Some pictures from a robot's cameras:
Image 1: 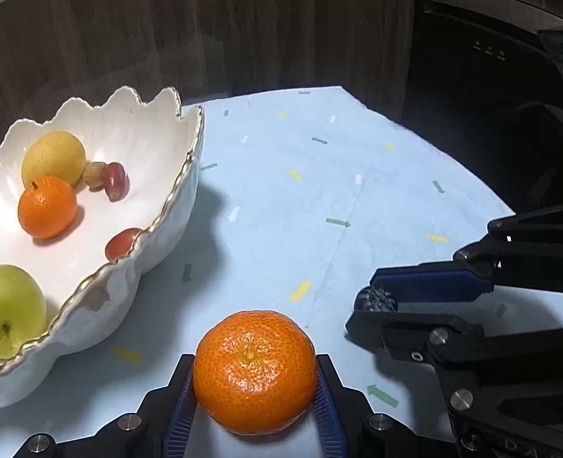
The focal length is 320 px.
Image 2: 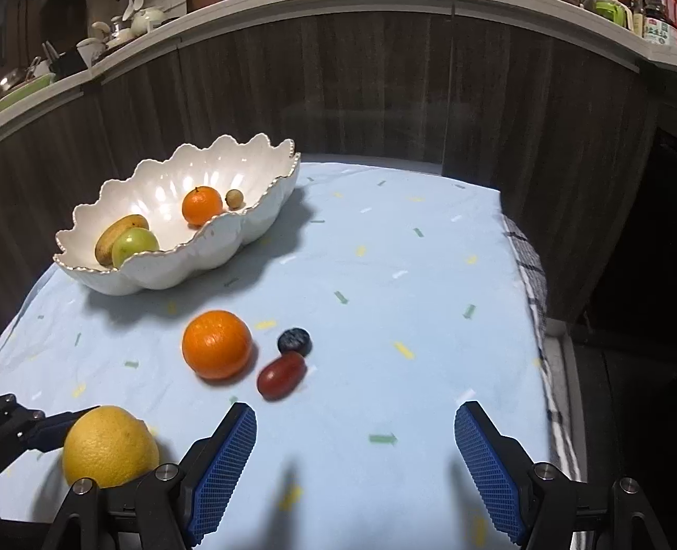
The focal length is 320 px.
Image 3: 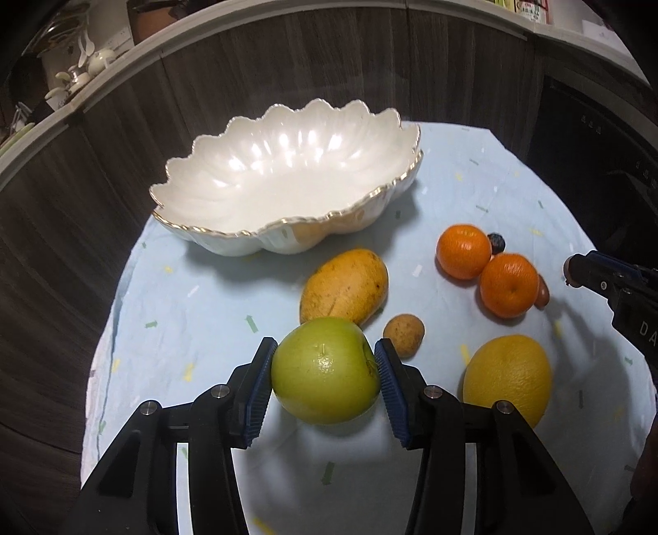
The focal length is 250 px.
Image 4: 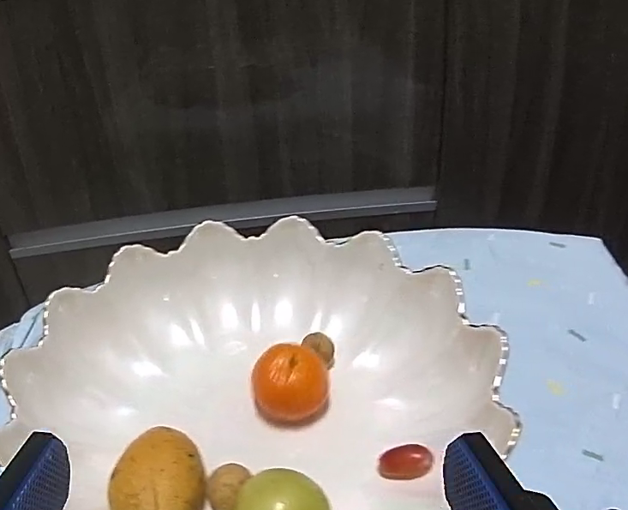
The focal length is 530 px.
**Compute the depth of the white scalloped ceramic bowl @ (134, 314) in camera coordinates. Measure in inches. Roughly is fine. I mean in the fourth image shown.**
14

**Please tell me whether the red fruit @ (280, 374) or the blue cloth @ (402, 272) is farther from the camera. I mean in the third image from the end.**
blue cloth

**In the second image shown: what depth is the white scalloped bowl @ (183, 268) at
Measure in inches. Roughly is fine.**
9

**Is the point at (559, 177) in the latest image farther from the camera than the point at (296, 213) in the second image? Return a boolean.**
True

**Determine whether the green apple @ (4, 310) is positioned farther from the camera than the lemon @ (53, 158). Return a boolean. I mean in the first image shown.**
False

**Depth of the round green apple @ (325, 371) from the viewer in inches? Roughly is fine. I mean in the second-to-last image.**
3

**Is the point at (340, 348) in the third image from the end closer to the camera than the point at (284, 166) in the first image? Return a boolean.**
True

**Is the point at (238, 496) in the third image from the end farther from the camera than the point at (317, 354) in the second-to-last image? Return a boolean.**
True

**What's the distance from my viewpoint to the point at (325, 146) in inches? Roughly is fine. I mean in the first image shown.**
11

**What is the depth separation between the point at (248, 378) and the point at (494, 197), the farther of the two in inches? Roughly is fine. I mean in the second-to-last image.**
6

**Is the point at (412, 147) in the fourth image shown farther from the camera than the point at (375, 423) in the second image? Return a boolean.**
True

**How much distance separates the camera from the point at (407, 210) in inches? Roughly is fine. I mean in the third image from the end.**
13

